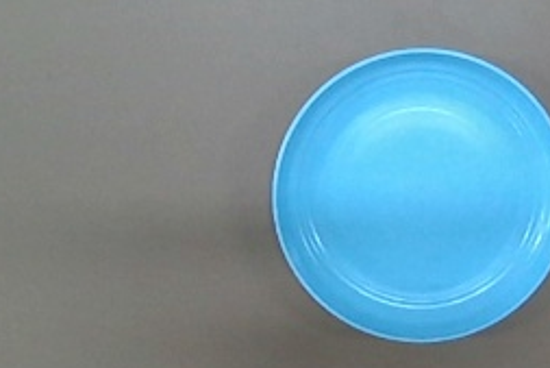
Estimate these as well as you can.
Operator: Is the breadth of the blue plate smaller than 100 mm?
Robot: No
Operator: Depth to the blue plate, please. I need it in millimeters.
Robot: Its depth is about 576 mm.
